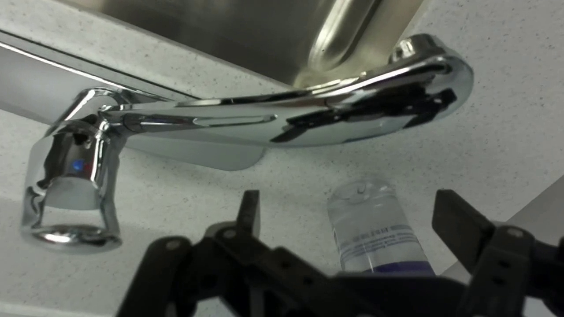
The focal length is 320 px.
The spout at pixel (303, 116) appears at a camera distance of 13.0 centimetres.
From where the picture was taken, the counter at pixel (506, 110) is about 28.9 centimetres away.
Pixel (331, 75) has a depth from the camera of 36.4 centimetres.
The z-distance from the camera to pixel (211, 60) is 24.9 centimetres.
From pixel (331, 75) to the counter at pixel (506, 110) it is 17.2 centimetres.
